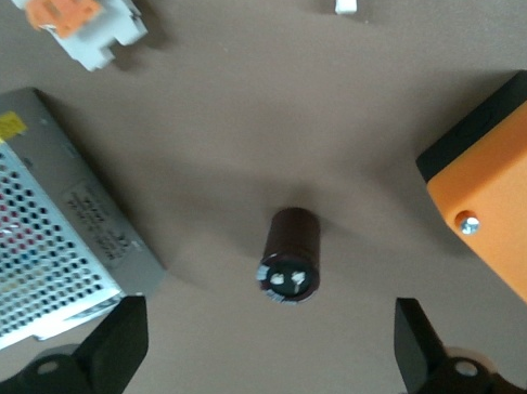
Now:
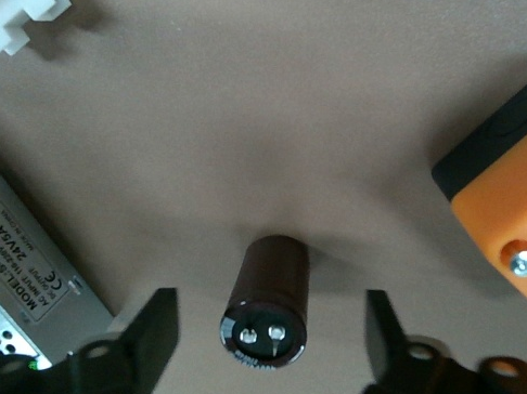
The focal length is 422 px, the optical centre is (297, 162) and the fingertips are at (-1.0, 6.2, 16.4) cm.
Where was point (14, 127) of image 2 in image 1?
[95, 121]
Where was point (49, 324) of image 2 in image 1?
[123, 271]
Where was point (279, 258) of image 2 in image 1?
[298, 224]
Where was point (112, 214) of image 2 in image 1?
[167, 190]
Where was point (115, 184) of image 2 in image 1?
[171, 166]
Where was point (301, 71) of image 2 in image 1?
[318, 83]
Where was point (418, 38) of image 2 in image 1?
[408, 60]
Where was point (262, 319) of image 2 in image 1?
[288, 267]
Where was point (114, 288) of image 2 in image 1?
[166, 248]
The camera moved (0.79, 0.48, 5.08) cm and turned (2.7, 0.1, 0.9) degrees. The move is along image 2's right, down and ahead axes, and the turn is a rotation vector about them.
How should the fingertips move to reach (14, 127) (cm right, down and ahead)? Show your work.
Same point in image 1: (95, 121)
Lens distortion: small
With the camera's turn undone = (95, 121) rotated by (-2.7, -0.1, -0.9) degrees = (94, 144)
Shift in x = 94 - 14 = 80 px
Pixels from centre = 94 - 297 = -203 px
Depth = (focal length · move right - pixels from centre · move ahead) / shift = (422 · 0.79 - (-203) · 5.08) / 80 = (333.38 - (-1031.24)) / 80 = 1364.62 / 80 = 17.1 cm
Right of the camera = (x - centre x) · depth / focal length = (14 - 297) · 17.1 / 422 = -11.5 cm
Down from the camera = (y - centre y) · depth / focal length = (127 - 162) · 17.1 / 422 = -1.4 cm
Offset = (right, down, depth) - fingertips = (-11.5, -1.4, 17.1) - (-1.0, 6.2, 16.4) = (-10.5, -7.6, 0.7) cm
Between the fingers? no
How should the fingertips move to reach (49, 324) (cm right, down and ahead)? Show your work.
Same point in image 1: (123, 271)
Lens distortion: small
With the camera's turn undone = (123, 271) rotated by (-2.7, -0.1, -0.9) degrees = (122, 295)
Shift in x = 122 - 49 = 73 px
Pixels from centre = 122 - 297 = -175 px
Depth = (focal length · move right - pixels from centre · move ahead) / shift = (422 · 0.79 - (-175) · 5.08) / 73 = (333.38 - (-889)) / 73 = 1222.38 / 73 = 16.7 cm
Right of the camera = (x - centre x) · depth / focal length = (49 - 297) · 16.7 / 422 = -9.8 cm
Down from the camera = (y - centre y) · depth / focal length = (324 - 162) · 16.7 / 422 = 6.4 cm
Offset = (right, down, depth) - fingertips = (-9.8, 6.4, 16.7) - (-1.0, 6.2, 16.4) = (-8.8, 0.2, 0.3) cm
Between the fingers? no
